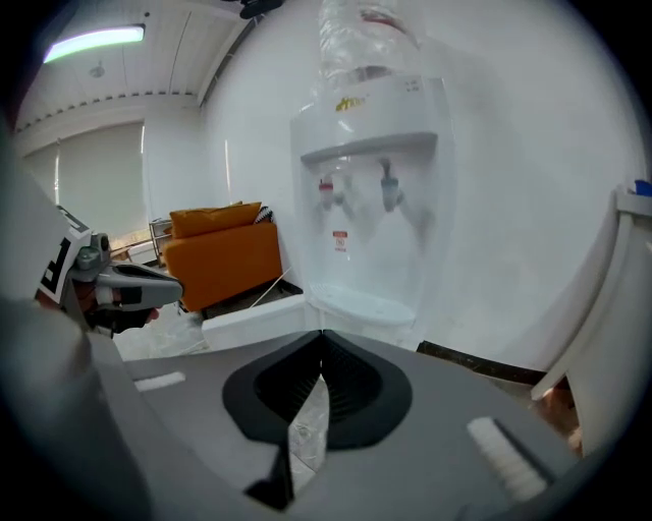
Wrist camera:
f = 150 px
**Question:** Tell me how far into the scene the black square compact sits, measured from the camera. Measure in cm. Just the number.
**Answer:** not visible

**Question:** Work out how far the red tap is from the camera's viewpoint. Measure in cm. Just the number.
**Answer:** 31.4

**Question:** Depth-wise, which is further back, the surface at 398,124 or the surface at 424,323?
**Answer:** surface at 424,323

